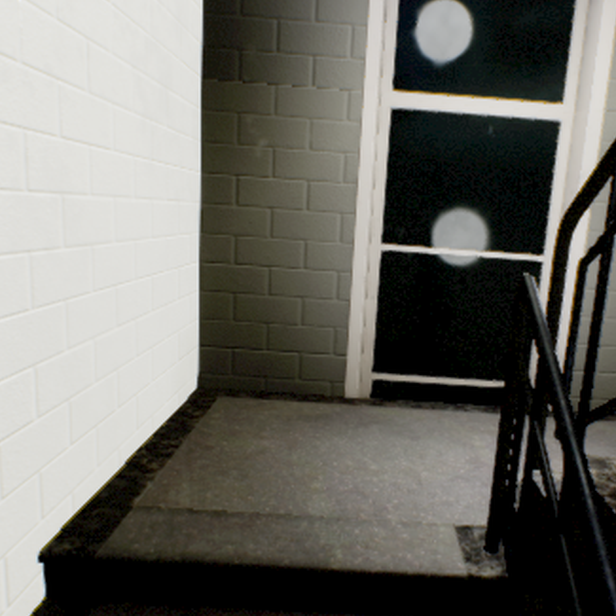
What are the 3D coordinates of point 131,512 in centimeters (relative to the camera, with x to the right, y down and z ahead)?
(-61, 73, 220)

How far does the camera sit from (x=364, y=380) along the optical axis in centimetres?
380

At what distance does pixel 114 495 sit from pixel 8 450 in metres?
0.65

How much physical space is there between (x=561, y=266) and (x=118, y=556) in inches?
64.9

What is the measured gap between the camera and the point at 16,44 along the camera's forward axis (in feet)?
5.69

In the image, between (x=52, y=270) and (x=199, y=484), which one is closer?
(x=52, y=270)

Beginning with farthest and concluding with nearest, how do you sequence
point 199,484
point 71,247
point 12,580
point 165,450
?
point 165,450 → point 199,484 → point 71,247 → point 12,580

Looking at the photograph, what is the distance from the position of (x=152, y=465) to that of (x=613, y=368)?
8.73 feet

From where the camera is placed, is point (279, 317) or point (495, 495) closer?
point (495, 495)

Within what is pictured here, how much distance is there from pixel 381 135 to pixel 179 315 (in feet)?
5.09

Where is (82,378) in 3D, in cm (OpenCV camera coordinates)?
(-77, 25, 220)

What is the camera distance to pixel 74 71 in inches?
81.0

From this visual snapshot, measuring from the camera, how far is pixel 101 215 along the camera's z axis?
2.30 m

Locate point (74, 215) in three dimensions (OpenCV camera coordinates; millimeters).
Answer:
(-744, -294, 2099)

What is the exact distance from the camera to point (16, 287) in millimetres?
1777

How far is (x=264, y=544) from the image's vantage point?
1999mm

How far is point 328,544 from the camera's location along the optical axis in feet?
6.56

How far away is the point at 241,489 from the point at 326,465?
1.40 feet

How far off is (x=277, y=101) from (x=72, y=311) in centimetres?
187

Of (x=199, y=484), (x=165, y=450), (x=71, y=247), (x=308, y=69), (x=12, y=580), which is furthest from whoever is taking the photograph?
(x=308, y=69)

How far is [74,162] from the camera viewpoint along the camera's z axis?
2.08 metres

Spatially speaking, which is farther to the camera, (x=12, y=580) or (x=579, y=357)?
(x=579, y=357)

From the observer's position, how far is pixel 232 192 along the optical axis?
3553mm
